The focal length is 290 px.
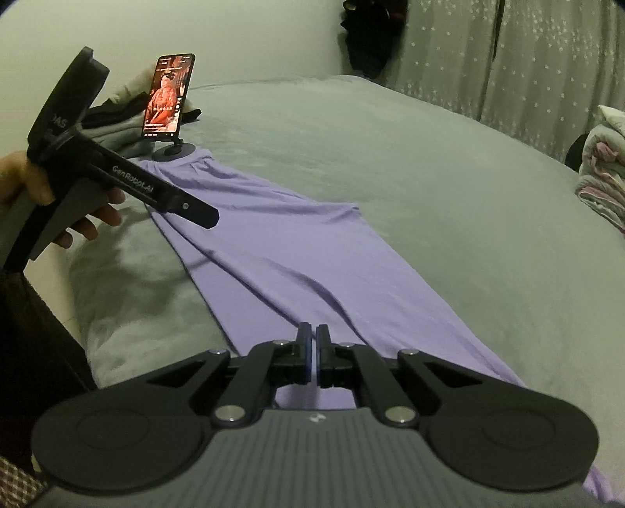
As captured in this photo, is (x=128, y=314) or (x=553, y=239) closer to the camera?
(x=128, y=314)

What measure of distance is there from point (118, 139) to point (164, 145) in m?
0.104

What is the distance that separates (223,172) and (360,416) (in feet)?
1.203

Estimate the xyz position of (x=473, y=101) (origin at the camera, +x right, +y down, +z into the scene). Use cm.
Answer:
(126.7, -126.7, 182.5)

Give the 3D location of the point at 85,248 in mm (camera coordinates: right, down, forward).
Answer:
(-246, -12, 241)

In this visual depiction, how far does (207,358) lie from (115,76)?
178.0 centimetres

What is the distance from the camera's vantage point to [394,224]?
0.323m

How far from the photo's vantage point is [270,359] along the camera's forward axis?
86 millimetres

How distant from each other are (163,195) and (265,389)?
0.489 ft

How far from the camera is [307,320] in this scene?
20.5cm

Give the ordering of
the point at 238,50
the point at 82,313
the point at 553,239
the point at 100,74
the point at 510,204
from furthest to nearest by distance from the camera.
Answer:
the point at 238,50, the point at 510,204, the point at 553,239, the point at 82,313, the point at 100,74

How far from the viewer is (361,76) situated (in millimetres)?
2130

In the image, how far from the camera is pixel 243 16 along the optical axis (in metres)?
1.365

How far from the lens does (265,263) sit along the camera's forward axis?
246 millimetres

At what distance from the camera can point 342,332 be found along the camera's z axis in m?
0.201

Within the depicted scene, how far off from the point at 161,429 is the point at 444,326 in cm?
21.2

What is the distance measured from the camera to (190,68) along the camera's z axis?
1.242ft

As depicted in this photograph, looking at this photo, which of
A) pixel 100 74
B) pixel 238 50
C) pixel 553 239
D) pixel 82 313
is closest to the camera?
pixel 100 74

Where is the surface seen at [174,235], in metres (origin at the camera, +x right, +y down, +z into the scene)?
(-0.140, -0.024, 0.266)

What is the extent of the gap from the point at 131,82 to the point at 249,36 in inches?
59.69

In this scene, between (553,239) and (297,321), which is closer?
(297,321)

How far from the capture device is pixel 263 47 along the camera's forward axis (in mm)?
1622

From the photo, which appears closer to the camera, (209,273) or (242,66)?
(209,273)
